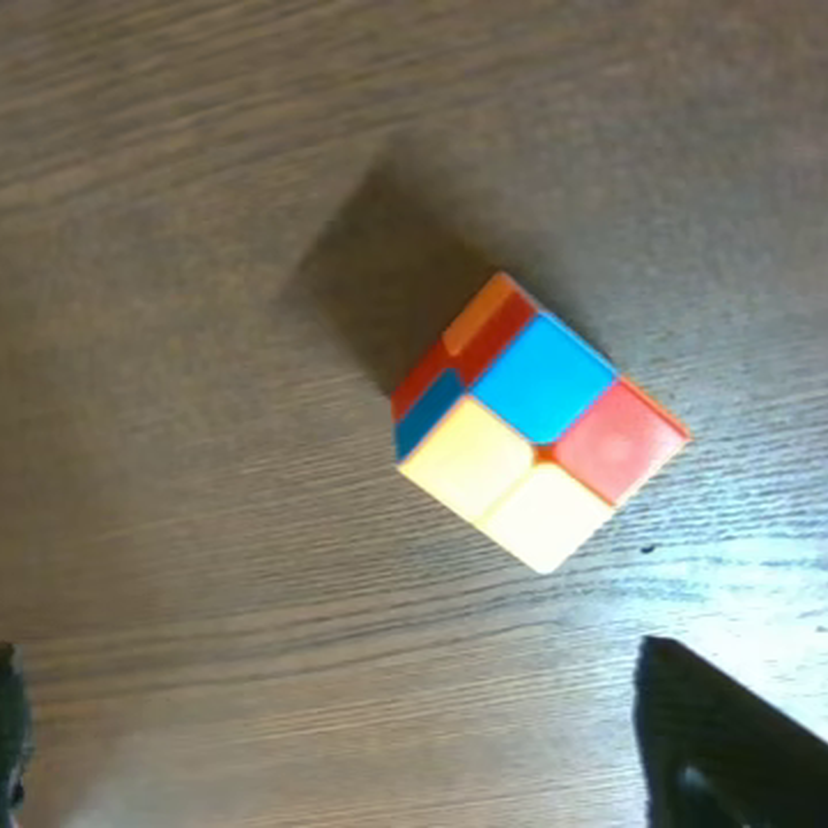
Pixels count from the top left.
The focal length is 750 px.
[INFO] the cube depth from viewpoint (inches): 7
